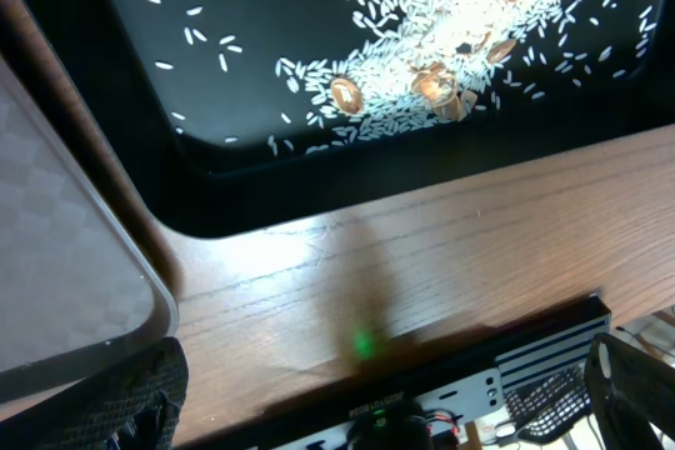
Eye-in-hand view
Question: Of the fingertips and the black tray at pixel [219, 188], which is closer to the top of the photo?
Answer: the black tray at pixel [219, 188]

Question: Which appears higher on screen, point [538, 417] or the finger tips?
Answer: the finger tips

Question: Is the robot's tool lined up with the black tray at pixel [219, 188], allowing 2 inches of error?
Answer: no

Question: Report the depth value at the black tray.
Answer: about 7.9 inches

